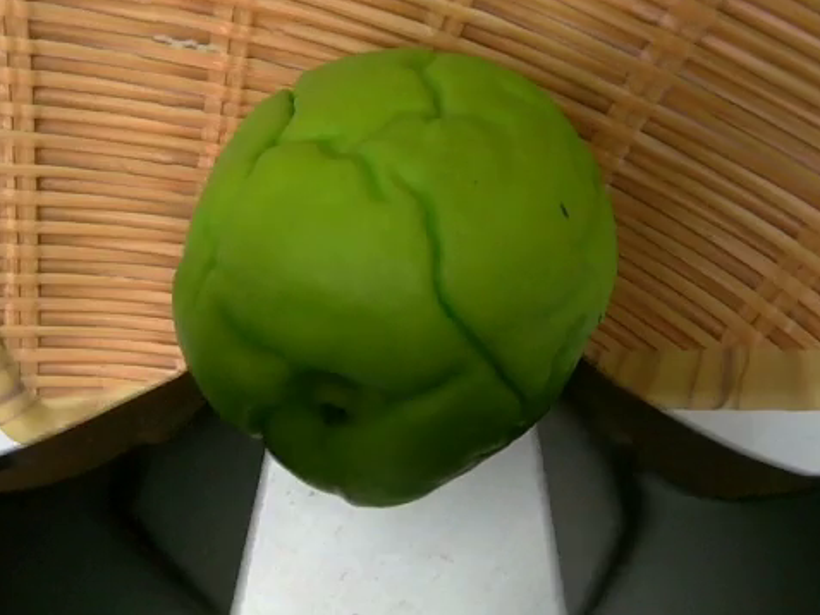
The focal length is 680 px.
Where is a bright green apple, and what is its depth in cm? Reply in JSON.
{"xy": [397, 272], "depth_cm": 8.4}
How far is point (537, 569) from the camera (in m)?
0.194
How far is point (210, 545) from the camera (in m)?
0.107
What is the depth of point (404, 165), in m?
0.087
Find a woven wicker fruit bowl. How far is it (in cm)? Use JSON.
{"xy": [715, 57], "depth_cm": 11.6}
